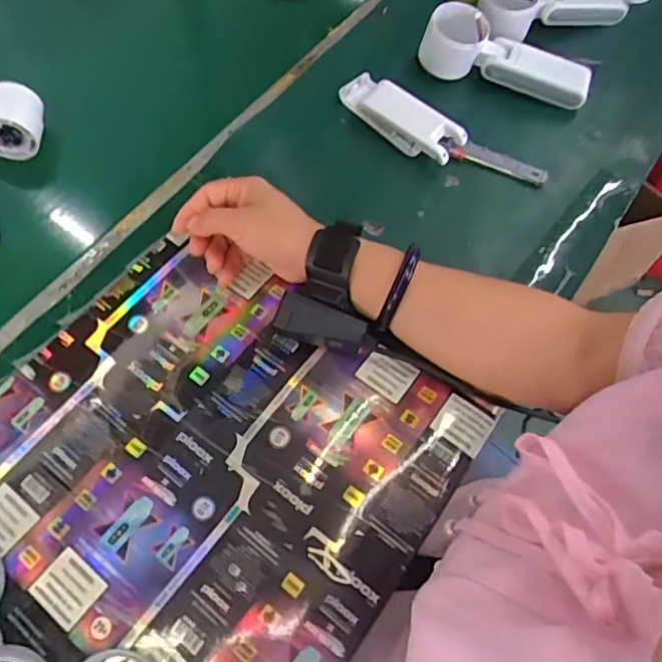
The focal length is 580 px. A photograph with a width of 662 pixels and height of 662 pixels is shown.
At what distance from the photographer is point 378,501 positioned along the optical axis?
1.343 feet

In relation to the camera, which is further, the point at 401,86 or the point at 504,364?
the point at 401,86

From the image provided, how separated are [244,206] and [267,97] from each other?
192 millimetres

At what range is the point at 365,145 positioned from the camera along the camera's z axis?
0.558m

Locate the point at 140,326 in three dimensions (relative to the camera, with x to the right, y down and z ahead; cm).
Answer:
(-15.5, -0.3, 45.8)

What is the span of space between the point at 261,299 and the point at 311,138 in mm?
177

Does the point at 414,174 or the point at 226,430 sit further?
the point at 414,174

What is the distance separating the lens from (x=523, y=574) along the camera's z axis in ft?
1.019

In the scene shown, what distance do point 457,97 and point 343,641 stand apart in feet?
1.594

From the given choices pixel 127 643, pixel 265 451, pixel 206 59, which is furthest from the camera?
pixel 206 59

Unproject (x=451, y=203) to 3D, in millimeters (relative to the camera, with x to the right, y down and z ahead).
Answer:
(109, -116, 529)

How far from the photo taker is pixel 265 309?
476 mm

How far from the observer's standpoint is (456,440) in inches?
17.05

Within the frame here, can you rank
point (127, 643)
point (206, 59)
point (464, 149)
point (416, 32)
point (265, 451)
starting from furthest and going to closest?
point (206, 59) → point (416, 32) → point (464, 149) → point (265, 451) → point (127, 643)

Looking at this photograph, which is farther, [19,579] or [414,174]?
[414,174]

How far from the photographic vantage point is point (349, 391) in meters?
0.449

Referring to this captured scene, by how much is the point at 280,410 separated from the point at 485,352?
15.7 cm

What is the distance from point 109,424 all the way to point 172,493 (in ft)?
0.237

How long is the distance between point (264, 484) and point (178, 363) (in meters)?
0.118

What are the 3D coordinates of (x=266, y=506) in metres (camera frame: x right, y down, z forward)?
(-0.046, 0.124, 0.408)

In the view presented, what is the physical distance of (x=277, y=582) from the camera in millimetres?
386

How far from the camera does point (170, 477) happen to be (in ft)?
1.353

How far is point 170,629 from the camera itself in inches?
14.40
